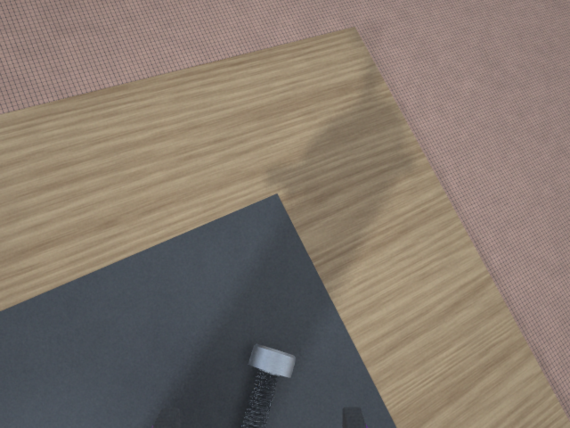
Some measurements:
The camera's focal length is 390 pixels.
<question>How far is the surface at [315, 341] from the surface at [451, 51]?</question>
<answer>176.0 centimetres.</answer>
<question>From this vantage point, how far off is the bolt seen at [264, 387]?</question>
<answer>32.1 centimetres.</answer>
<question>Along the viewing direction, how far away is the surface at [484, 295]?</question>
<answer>42.6 centimetres.</answer>
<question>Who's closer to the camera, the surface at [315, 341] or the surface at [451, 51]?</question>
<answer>The surface at [315, 341].</answer>
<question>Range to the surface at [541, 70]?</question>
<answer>184.9 centimetres.</answer>
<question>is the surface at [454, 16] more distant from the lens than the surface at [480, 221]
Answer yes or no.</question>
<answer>Yes.</answer>
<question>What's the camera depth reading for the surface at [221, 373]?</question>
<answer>34.0 centimetres.</answer>
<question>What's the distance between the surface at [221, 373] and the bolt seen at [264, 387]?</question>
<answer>4.4 centimetres.</answer>
